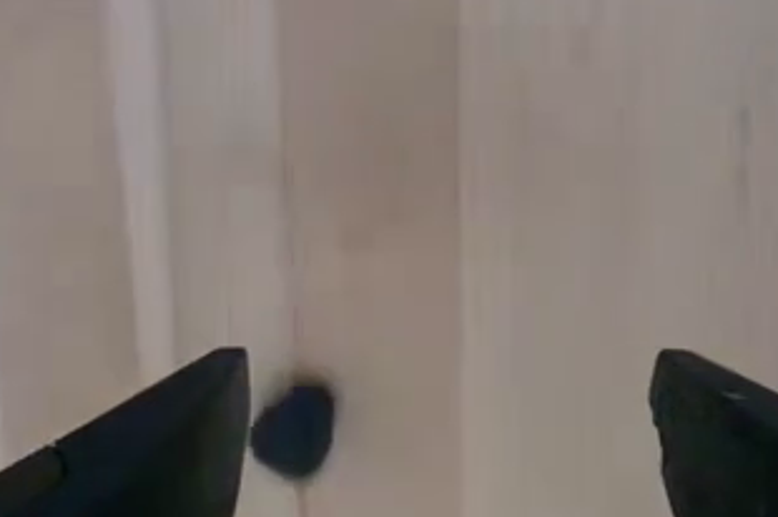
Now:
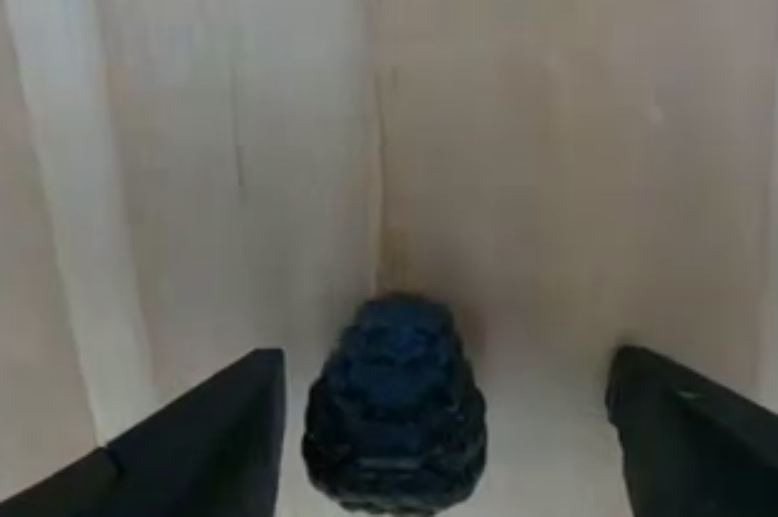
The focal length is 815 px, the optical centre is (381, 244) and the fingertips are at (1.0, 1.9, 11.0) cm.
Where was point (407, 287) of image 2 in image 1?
[310, 383]
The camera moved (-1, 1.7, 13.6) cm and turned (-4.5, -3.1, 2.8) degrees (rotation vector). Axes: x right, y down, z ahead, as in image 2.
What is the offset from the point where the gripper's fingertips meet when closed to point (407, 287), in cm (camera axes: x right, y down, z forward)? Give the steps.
Match in image 1: (310, 383)
Lens distortion: small
Without the rotation = (310, 383) rotated by (4.5, 3.1, -2.8) degrees = (360, 320)
Shift in x = 360 - 407 = -47 px
Pixels from centre = 360 - 381 = -21 px
Depth = (focal length × move right - pixels from centre × move ahead) / shift = (815 × (-1) - (-21) × 13.6) / (-47) = (-815 - (-285.6)) / (-47) = -529.4 / (-47) = 11.3 cm
Right of the camera = (x - centre x) × depth / focal length = (407 - 381) × 11.3 / 815 = 0.4 cm
Down from the camera = (y - centre y) × depth / focal length = (287 - 244) × 11.3 / 815 = 0.6 cm
Offset = (right, down, depth) - fingertips = (0.4, 0.6, 11.3) - (1.0, 1.9, 11.0) = (-0.6, -1.3, 0.3) cm
Between the fingers? maybe
